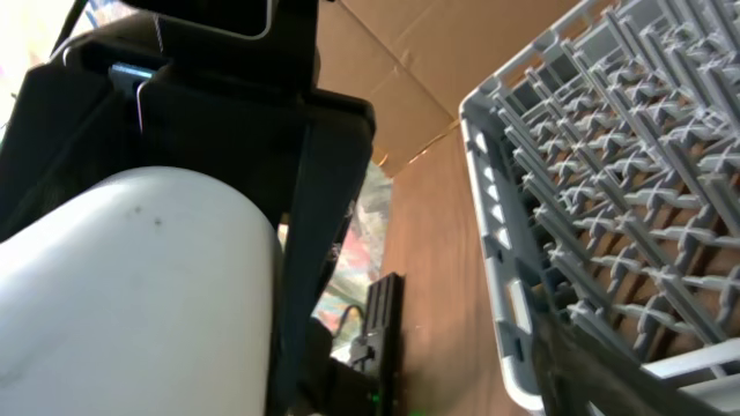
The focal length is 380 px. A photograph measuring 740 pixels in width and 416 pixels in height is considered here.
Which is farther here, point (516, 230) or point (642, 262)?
point (516, 230)

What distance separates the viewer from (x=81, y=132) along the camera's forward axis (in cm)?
9.4

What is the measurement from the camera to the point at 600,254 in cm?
35.0

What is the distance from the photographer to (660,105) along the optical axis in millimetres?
387

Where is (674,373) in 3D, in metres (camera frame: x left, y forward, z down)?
(-0.152, 0.184, 0.083)

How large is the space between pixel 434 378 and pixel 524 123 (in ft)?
1.263

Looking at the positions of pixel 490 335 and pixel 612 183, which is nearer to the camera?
pixel 612 183

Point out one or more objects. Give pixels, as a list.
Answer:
- cup (127, 288)

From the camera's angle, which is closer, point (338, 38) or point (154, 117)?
point (154, 117)

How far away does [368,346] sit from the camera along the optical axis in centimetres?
7.7

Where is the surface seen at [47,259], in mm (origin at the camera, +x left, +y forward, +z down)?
(58, 67, 10)

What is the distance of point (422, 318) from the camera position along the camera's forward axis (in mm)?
508

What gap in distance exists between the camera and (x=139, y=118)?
11.5 cm

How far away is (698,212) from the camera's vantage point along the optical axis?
1.004 feet

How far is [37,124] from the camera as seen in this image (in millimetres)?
92

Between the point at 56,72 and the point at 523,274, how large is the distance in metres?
0.368

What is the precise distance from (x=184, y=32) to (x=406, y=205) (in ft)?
2.174

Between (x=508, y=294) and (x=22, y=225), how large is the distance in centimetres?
30.6
